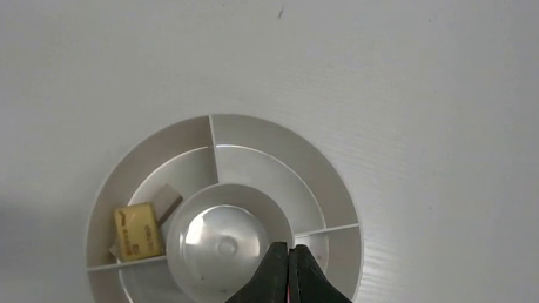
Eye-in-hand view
am I lined up on the yellowish block at (x=140, y=242) to within 2 in
Write 1 for yes and 0 for no.
0
tcp to the yellowish block at (x=140, y=242) along the approach axis, how far
(in inches)
2.6 in
